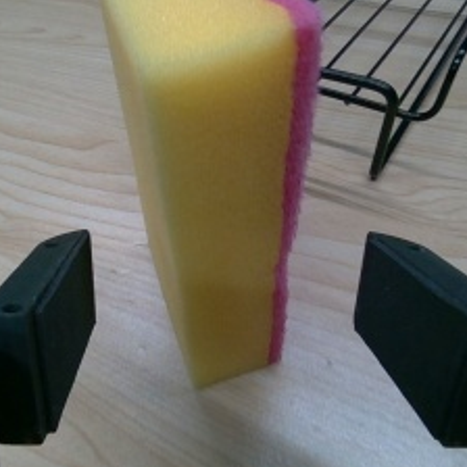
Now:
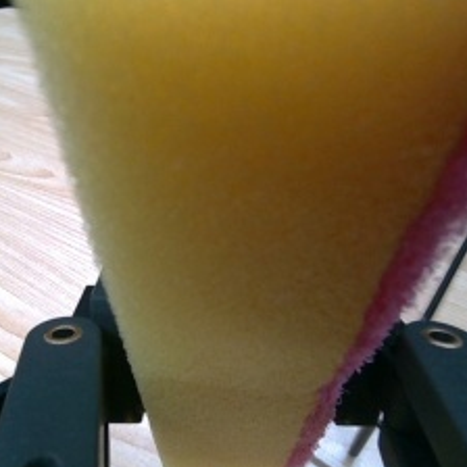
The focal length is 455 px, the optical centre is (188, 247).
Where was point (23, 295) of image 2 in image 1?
[30, 112]
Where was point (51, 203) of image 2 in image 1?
[47, 49]
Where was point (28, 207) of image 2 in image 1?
[23, 54]
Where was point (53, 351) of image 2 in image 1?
on the gripper
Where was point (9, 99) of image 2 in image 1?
out of view
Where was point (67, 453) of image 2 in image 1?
on the gripper
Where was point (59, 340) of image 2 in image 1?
on the gripper
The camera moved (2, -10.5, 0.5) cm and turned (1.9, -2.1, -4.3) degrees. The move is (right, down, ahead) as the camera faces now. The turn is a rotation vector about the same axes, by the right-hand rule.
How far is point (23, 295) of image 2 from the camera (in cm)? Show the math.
In image 1: (30, 112)
Lens distortion: small
Without the rotation = (30, 112) rotated by (-1.9, 2.1, 4.3) degrees = (60, 119)
Parallax in y = 119 - 295 = -176 px
Pixels from centre = 119 - 247 = -128 px
Depth = (focal length * move down - pixels from centre * move ahead) / parallax = (455 * (-10.5) - (-128) * 0.5) / (-176) = (-4777.5 - (-64)) / (-176) = -4713.5 / (-176) = 26.8 cm
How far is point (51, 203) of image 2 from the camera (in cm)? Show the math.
In image 1: (47, 49)
Lens distortion: small
Without the rotation = (47, 49) rotated by (-1.9, 2.1, 4.3) degrees = (81, 59)
Parallax in y = 59 - 203 = -144 px
Pixels from centre = 59 - 247 = -188 px
Depth = (focal length * move down - pixels from centre * move ahead) / parallax = (455 * (-10.5) - (-188) * 0.5) / (-144) = (-4777.5 - (-94)) / (-144) = -4683.5 / (-144) = 32.5 cm
